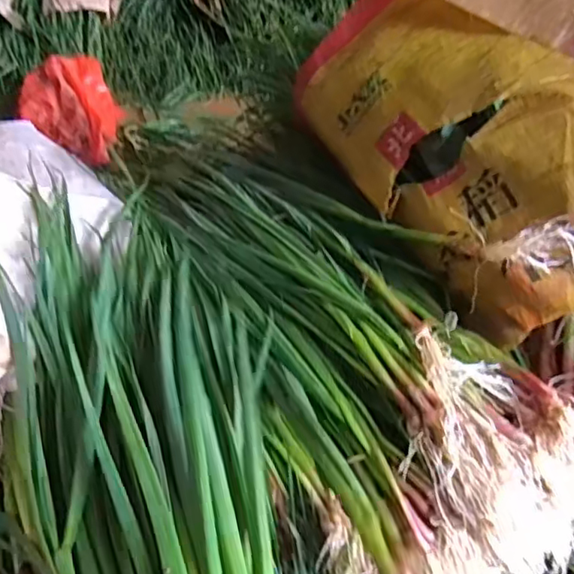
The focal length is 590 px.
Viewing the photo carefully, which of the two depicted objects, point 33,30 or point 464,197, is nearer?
point 464,197

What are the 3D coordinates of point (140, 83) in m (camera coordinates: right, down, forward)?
(-0.461, -0.641, 1.864)

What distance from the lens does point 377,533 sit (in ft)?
1.450

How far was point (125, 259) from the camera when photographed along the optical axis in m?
0.671

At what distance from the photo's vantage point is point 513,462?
0.469m

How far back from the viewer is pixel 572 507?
49.2 centimetres

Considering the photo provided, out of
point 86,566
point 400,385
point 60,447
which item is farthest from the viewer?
point 400,385

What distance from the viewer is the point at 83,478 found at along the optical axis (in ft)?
1.400

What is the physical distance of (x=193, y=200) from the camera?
2.431 feet

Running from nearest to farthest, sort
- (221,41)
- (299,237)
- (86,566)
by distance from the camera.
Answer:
1. (86,566)
2. (299,237)
3. (221,41)

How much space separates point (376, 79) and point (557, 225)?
0.966ft

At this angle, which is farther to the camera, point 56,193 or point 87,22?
point 87,22

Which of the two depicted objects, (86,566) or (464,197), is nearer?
(86,566)

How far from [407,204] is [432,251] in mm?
74

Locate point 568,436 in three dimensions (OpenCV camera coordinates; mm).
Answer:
(224, 119, 470)

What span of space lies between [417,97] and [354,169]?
0.345ft

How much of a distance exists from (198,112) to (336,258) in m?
1.421

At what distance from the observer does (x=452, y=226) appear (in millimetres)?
592

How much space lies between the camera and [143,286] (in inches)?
24.94

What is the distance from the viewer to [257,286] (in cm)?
62.9

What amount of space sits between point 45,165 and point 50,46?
4.114ft

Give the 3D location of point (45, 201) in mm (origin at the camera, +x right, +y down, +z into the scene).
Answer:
(-277, -98, 678)

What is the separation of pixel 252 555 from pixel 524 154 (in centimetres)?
42.5
